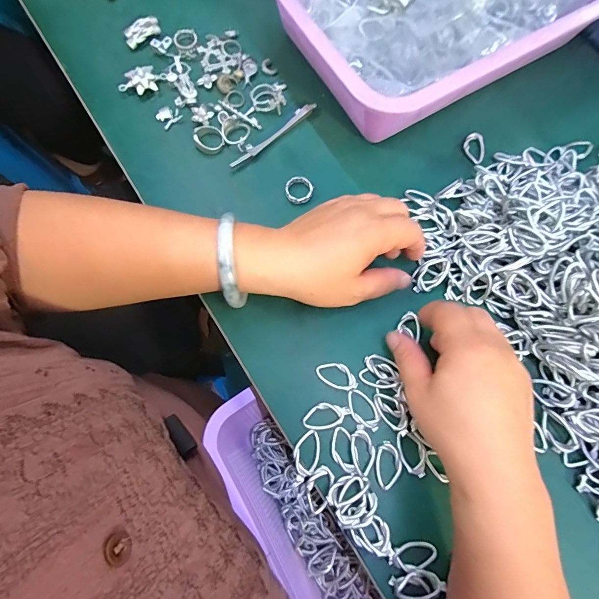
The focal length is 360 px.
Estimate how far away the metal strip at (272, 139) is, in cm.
33.4
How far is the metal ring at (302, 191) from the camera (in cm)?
32.1
